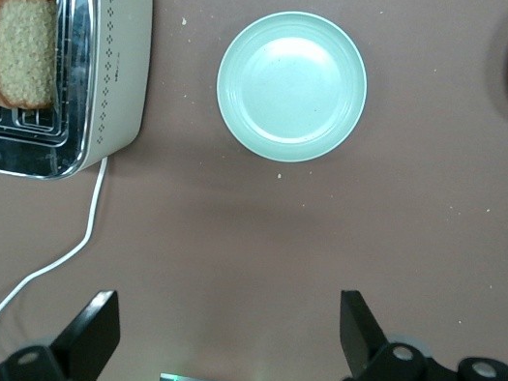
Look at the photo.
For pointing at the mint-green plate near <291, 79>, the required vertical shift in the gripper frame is up.
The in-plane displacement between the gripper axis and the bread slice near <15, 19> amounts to 194 millimetres to the left and 165 millimetres up.
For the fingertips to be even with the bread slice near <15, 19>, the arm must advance 168 millimetres.
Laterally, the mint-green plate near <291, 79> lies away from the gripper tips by 60 millimetres to the right.
